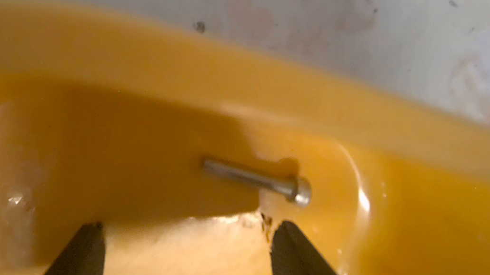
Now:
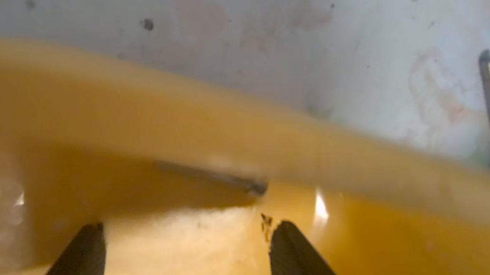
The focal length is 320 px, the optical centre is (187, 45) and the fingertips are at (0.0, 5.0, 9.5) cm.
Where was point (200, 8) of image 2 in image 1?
[249, 12]
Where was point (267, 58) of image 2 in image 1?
[312, 60]
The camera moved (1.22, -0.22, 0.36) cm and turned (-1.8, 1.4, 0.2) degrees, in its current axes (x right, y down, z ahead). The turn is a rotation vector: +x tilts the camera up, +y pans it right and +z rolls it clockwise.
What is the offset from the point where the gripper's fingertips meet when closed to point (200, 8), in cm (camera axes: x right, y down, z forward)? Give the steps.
Same point in image 1: (249, 12)
Lens distortion: small
With the camera's turn undone = (249, 12) rotated by (1.8, -1.4, -0.2) degrees = (241, 2)
Parallax in x = 241 − 200 = 41 px
Pixels from centre = 241 − 187 = 54 px
Depth = (focal length × move right − pixels from centre × move ahead) ÷ parallax = (320 × 1.22 − 54 × 0.36) ÷ 41 = (390.4 − 19.44) ÷ 41 = 370.96 ÷ 41 = 9.0 cm
Right of the camera = (x − centre x) × depth ÷ focal length = (200 − 187) × 9.0 ÷ 320 = 0.4 cm
Down from the camera = (y − centre y) × depth ÷ focal length = (8 − 45) × 9.0 ÷ 320 = -1.0 cm
From the fingertips = (right, down, depth) − fingertips = (0.4, -1.0, 9.0) − (0.0, 5.0, 9.5) = (0.4, -6.0, -0.5) cm
Would the fingertips close on that exact spot? no
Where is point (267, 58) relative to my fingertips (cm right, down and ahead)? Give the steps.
Same point in image 1: (312, 60)
Lens distortion: small
With the camera's turn undone = (312, 60) rotated by (1.8, -1.4, -0.2) degrees = (303, 49)
Parallax in x = 303 − 267 = 36 px
Pixels from centre = 303 − 187 = 116 px
Depth = (focal length × move right − pixels from centre × move ahead) ÷ parallax = (320 × 1.22 − 116 × 0.36) ÷ 36 = (390.4 − 41.76) ÷ 36 = 348.64 ÷ 36 = 9.7 cm
Right of the camera = (x − centre x) × depth ÷ focal length = (267 − 187) × 9.7 ÷ 320 = 2.4 cm
Down from the camera = (y − centre y) × depth ÷ focal length = (58 − 45) × 9.7 ÷ 320 = 0.4 cm
From the fingertips = (right, down, depth) − fingertips = (2.4, 0.4, 9.7) − (0.0, 5.0, 9.5) = (2.4, -4.6, 0.2) cm
Would the fingertips close on that exact spot? no
